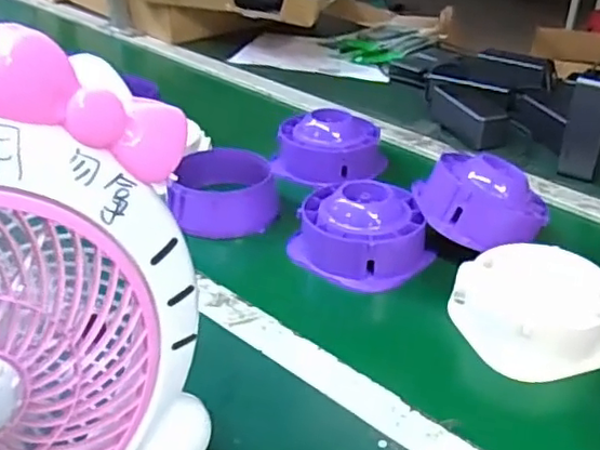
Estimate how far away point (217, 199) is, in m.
0.71
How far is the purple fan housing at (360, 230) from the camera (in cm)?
67.0
